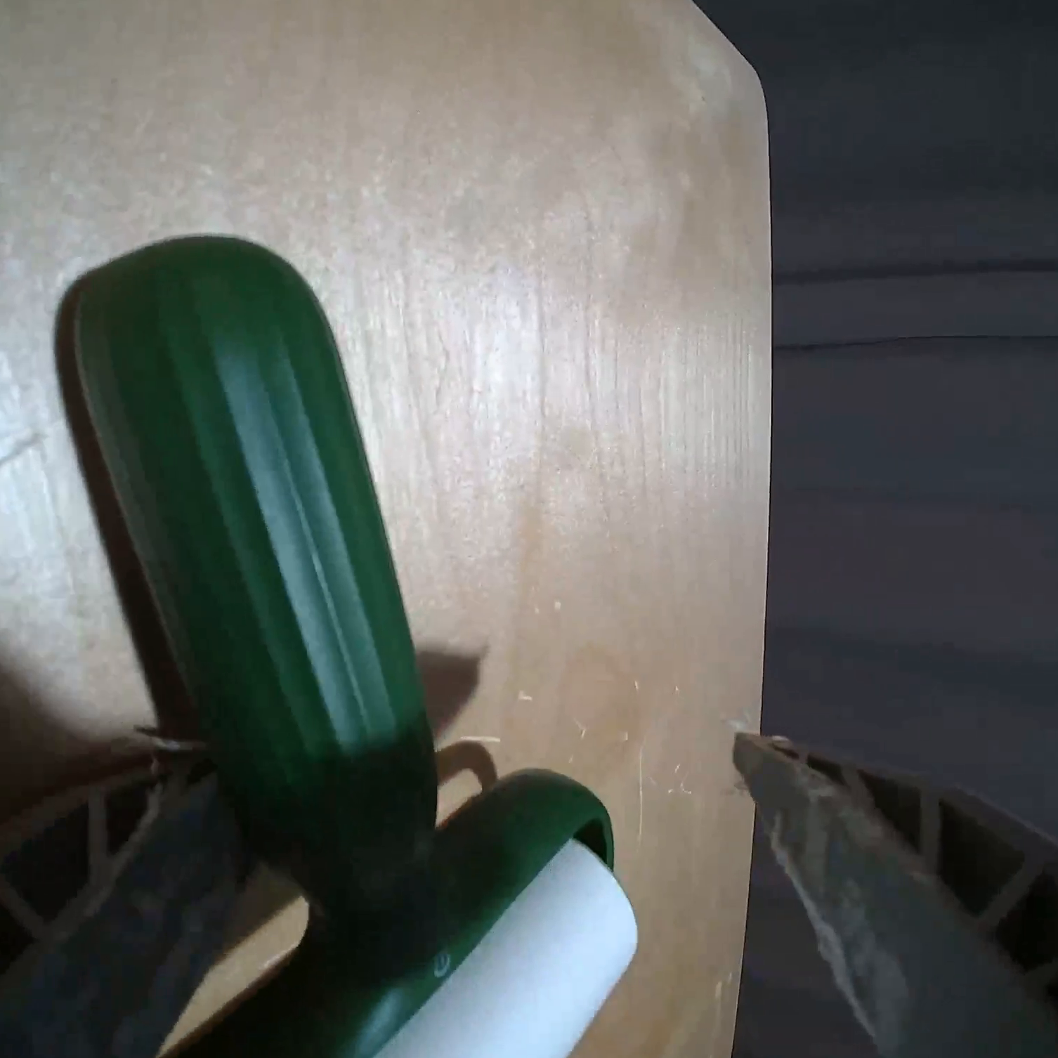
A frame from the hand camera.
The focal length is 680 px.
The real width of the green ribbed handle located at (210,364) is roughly 0.030 meters.
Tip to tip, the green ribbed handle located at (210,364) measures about 0.091 meters.
